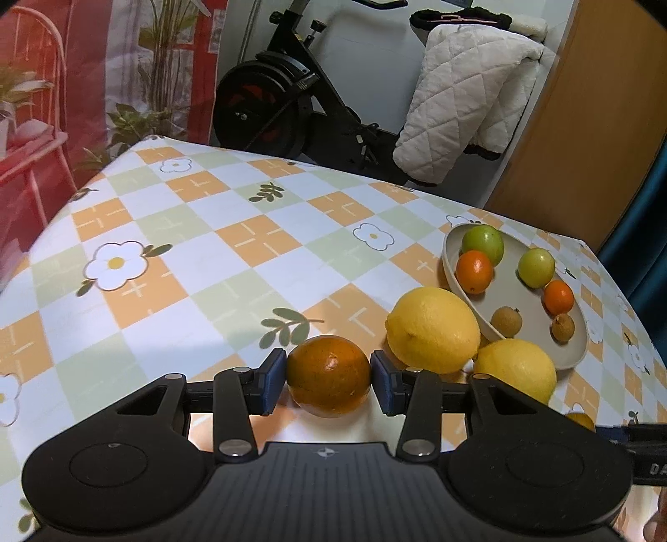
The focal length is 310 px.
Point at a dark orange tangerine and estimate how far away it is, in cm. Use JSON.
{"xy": [329, 375], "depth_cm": 13.4}
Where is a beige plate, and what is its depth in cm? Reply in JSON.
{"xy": [577, 358], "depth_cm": 22.1}
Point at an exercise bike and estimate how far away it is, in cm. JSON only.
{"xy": [291, 96], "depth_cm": 94.1}
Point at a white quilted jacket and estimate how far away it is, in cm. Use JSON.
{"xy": [463, 91], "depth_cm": 59.6}
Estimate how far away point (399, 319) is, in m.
0.185
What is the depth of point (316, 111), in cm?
103.2
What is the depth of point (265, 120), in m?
1.046
